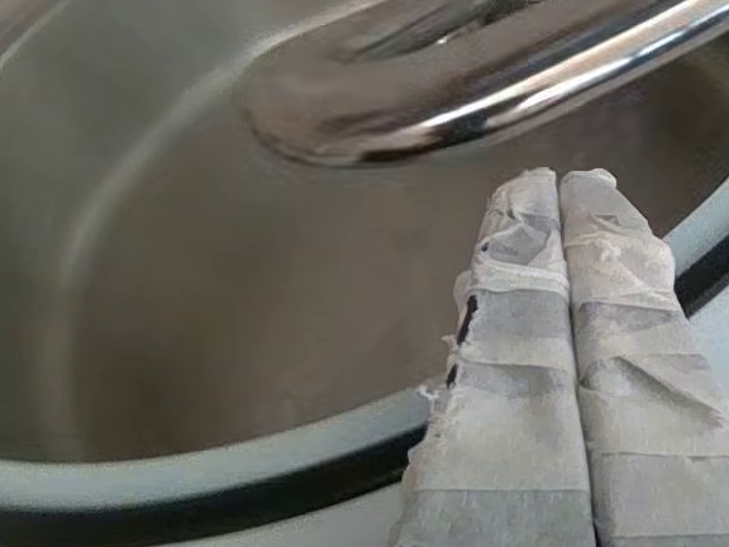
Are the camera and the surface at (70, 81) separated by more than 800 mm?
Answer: no
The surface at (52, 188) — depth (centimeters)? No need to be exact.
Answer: 33
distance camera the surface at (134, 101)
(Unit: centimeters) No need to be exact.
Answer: 35
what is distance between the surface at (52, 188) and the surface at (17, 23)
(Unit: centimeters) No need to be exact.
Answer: 6
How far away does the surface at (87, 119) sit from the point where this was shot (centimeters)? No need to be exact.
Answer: 34
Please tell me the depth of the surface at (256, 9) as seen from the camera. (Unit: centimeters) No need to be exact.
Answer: 37
